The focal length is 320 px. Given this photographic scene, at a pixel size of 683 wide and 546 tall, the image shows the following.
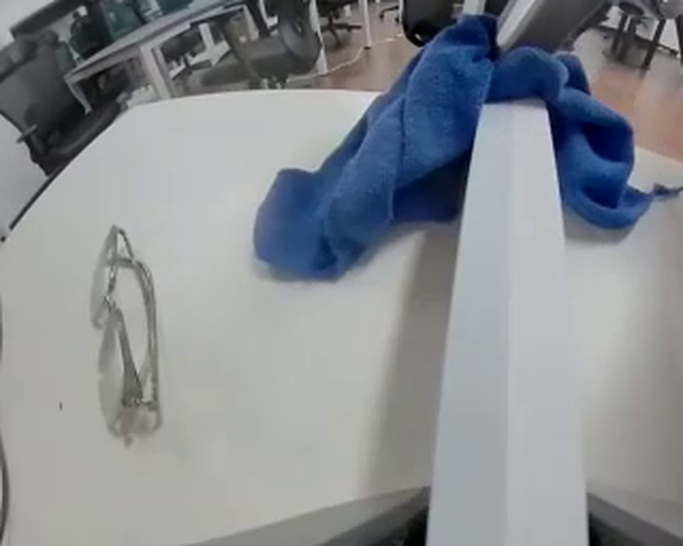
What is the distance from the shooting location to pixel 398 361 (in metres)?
0.13

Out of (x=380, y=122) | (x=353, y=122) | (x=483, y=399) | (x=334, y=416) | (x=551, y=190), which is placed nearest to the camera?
(x=483, y=399)

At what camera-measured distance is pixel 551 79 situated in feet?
0.41

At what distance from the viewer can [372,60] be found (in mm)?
2640

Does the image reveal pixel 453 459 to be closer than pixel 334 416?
Yes

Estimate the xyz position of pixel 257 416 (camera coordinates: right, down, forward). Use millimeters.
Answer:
(-38, 57, 134)

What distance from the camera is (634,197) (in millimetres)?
138

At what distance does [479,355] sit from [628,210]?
0.14 meters

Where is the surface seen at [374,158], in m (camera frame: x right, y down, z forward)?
(0.013, -0.054, 0.155)

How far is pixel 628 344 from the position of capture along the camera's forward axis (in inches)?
3.86

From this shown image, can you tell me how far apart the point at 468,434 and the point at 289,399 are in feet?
0.28

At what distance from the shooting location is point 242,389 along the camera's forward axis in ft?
0.47

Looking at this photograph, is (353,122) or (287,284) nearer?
(287,284)

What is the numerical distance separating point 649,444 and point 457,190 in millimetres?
159

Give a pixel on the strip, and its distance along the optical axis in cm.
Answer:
[509, 308], 8.3 cm

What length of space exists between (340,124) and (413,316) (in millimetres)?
190

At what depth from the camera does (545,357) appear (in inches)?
2.84

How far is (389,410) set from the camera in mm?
118
